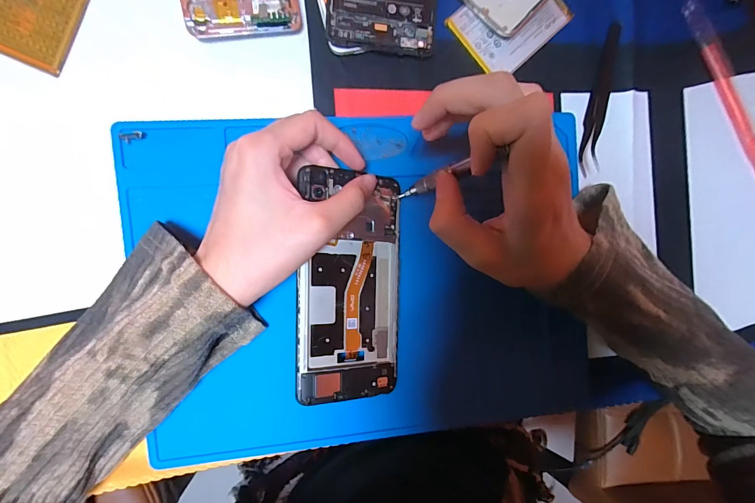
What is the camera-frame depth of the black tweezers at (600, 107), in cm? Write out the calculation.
Edges: (618, 22), (581, 171)
True size parallel to the image plane ≈ 11.5 cm
Size in the image = √((618 - 581)² + (171 - 22)²) = 154 px
Focal length ≈ 360 px
Depth = focal length · true size / size in the image = 360 · 11.5 / 154 = 26.9 cm
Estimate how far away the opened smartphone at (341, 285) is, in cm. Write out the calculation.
Edges: (347, 170), (347, 400)
True size parallel to the image plane ≈ 15.3 cm
Size in the image = 400 - 170 = 230 px
Depth = focal length · true size / size in the image = 360 · 15.3 / 230 = 23.9 cm
